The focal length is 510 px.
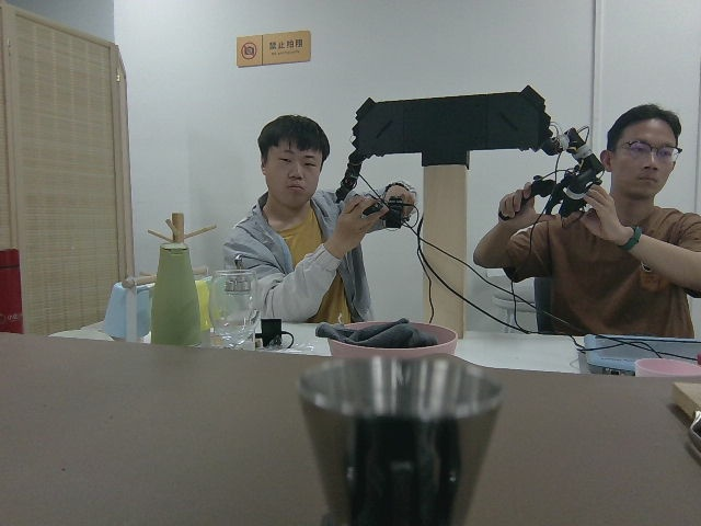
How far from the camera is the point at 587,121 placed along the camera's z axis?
225.6 cm

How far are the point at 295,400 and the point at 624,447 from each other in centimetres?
26.5

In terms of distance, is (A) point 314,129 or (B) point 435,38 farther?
(B) point 435,38

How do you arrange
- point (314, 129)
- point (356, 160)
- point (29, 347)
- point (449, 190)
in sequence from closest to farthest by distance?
point (29, 347), point (449, 190), point (356, 160), point (314, 129)

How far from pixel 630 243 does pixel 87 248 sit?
5.706ft

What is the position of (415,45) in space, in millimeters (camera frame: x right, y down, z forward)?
(308, -1047, 2421)

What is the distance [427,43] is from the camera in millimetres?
2406

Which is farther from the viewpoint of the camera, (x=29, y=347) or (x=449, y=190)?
(x=449, y=190)

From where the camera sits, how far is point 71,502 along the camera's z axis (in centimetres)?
29.3

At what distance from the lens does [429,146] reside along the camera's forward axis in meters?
1.16

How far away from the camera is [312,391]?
467mm

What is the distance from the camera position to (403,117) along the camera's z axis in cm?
116.8

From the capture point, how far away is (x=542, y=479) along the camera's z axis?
31.7 centimetres

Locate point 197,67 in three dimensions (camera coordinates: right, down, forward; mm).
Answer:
(-813, -1054, 2705)

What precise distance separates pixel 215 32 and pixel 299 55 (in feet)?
1.62

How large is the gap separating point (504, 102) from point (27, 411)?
1023 millimetres

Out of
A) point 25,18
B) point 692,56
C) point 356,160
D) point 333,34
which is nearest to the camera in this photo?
point 356,160

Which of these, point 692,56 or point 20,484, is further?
point 692,56

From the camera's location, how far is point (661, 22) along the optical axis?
2.15 meters

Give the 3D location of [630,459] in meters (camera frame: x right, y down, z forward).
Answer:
(0.189, 0.131, 0.343)

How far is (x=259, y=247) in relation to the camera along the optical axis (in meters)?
1.43

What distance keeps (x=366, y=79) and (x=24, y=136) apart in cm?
150.7

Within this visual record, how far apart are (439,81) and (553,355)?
1740mm
